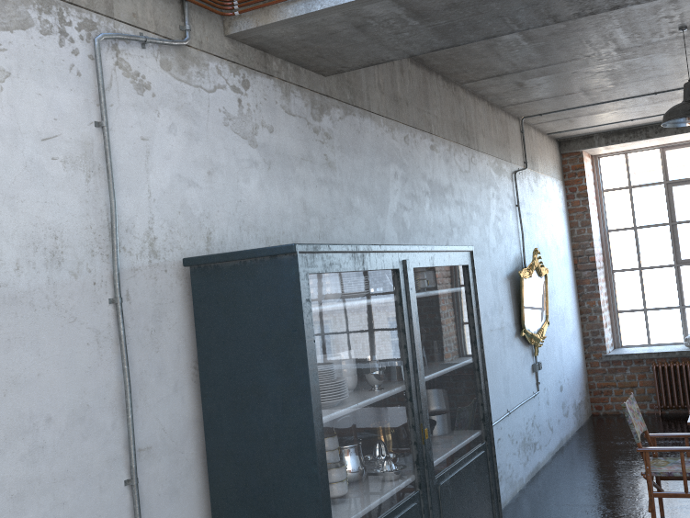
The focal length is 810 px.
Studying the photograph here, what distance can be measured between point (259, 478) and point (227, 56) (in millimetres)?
2069

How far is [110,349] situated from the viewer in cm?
316

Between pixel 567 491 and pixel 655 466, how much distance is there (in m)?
1.36

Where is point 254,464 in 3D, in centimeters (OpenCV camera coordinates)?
(-38, 85, 341)

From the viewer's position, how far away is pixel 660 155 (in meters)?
11.7

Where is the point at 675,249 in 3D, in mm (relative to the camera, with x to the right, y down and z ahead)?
(4741, -139, 11632)

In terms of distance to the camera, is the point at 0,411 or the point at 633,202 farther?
the point at 633,202

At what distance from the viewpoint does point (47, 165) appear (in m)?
2.96

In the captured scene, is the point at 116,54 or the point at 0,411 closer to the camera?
the point at 0,411

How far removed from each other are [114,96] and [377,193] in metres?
2.56

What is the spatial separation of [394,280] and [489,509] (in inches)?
72.6

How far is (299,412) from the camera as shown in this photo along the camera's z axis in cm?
331

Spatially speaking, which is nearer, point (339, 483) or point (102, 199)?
point (102, 199)

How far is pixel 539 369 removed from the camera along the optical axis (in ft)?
29.3

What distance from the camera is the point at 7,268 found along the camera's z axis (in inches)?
109

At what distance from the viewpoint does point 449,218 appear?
6.91 meters

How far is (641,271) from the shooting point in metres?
11.8

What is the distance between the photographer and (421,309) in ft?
15.0

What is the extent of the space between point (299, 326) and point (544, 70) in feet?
16.3

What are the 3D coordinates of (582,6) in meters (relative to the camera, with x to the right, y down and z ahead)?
(1.23, -1.31, 4.19)

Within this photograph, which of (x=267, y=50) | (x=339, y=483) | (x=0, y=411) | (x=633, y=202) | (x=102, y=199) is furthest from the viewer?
(x=633, y=202)

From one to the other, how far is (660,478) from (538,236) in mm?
3753

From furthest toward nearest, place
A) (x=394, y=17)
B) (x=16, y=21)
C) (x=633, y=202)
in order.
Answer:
(x=633, y=202) → (x=394, y=17) → (x=16, y=21)
